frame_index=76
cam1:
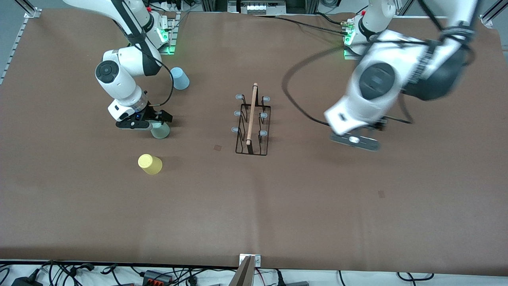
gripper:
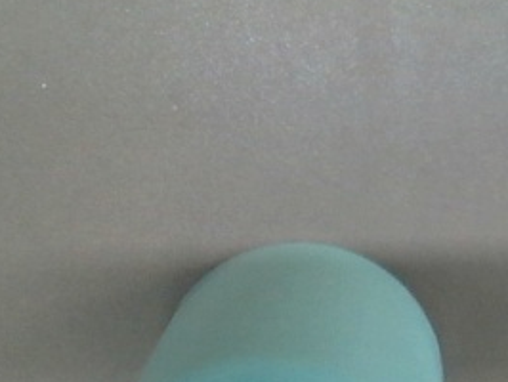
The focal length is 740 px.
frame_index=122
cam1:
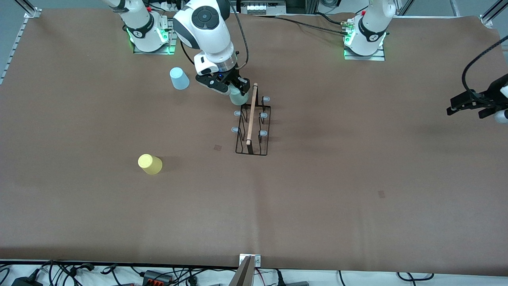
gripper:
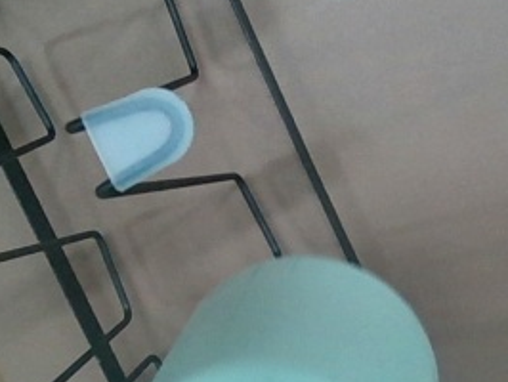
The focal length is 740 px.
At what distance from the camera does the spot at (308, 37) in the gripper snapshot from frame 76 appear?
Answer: approximately 0.195 m
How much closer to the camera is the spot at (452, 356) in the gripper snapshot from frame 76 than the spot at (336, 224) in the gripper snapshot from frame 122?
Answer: 0.135 m
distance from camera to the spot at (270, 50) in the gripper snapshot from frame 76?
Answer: approximately 0.197 m
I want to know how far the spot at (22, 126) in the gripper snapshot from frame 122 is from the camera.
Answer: approximately 0.356 m
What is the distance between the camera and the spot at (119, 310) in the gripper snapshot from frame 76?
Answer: approximately 0.206 m
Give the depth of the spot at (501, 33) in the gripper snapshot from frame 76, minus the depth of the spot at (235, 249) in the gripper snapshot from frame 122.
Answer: -0.156 m
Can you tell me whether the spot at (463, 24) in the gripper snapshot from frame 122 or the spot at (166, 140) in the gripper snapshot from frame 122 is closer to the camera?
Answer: the spot at (166, 140) in the gripper snapshot from frame 122
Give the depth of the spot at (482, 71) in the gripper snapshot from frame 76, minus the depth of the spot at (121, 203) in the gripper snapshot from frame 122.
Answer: -0.164 m
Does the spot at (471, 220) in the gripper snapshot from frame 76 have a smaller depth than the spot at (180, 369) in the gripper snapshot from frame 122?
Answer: no
